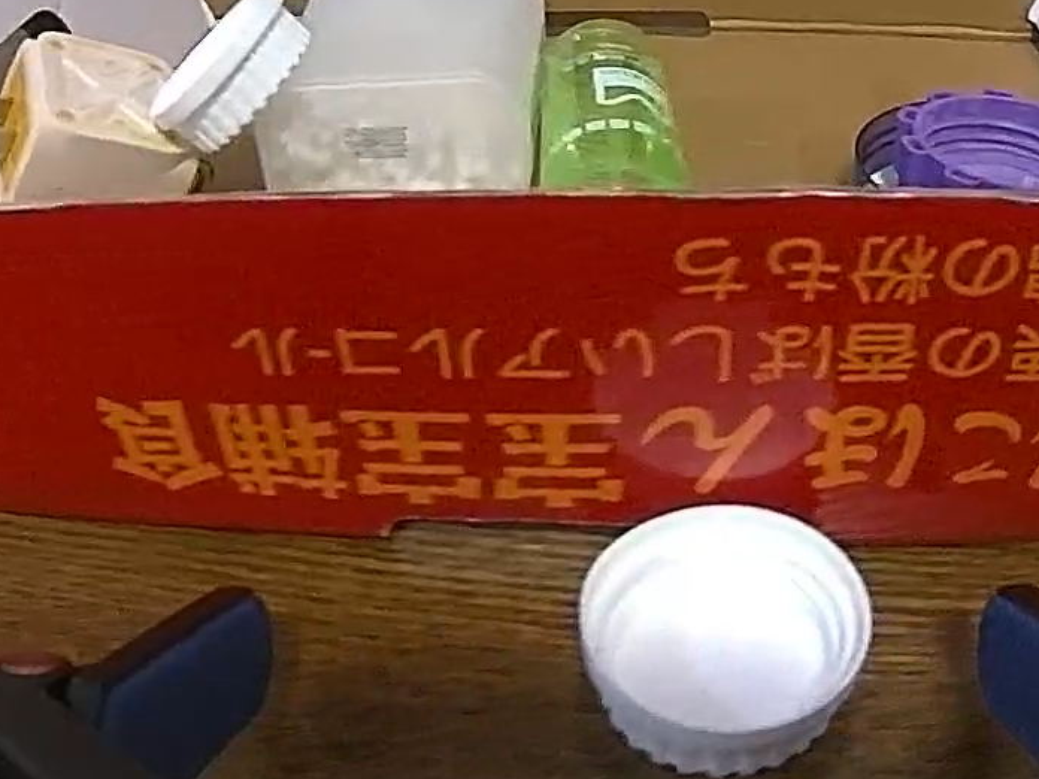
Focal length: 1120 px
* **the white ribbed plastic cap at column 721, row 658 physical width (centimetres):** 4
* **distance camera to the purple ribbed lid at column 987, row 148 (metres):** 0.25
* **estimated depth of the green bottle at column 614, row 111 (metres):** 0.24
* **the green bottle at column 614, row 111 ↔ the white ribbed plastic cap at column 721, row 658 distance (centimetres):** 13
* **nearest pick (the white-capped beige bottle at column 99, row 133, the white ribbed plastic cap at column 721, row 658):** white ribbed plastic cap
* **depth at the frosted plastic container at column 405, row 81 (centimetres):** 25
